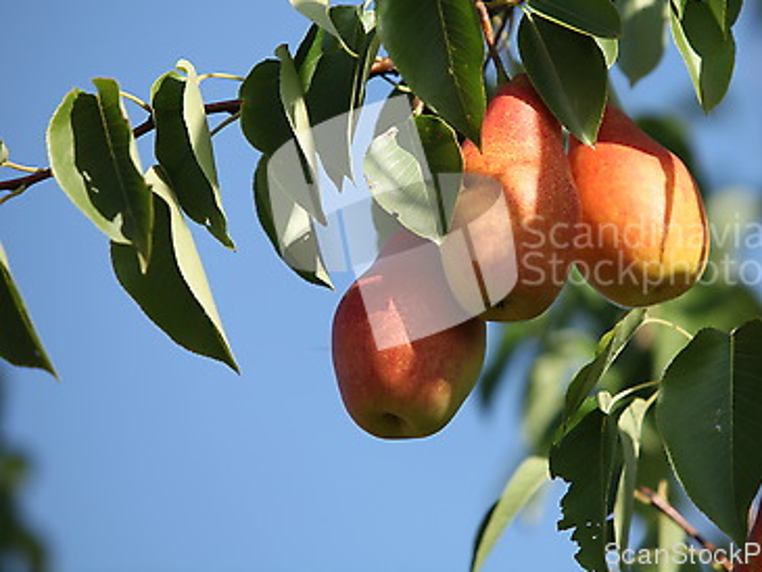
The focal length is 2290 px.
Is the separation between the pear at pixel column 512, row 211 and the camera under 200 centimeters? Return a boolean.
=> true
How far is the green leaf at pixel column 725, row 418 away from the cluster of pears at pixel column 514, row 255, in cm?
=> 9.6 centimeters
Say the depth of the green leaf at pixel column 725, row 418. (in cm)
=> 82.5 centimeters
